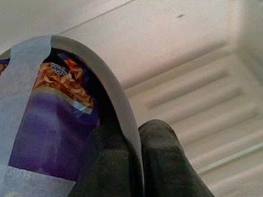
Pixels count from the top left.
Q: Tell me if the ribbed shelf seen at 231,165 is nearer to the camera than 20 centimeters.
A: no
Q: Tell me the distance between the ribbed shelf seen at 231,165 and the surface at 82,100.
A: roughly 24.7 centimeters
Q: Find the real distance, not the image one, between the surface at 65,111 and the surface at 3,185.
A: roughly 3.5 centimeters
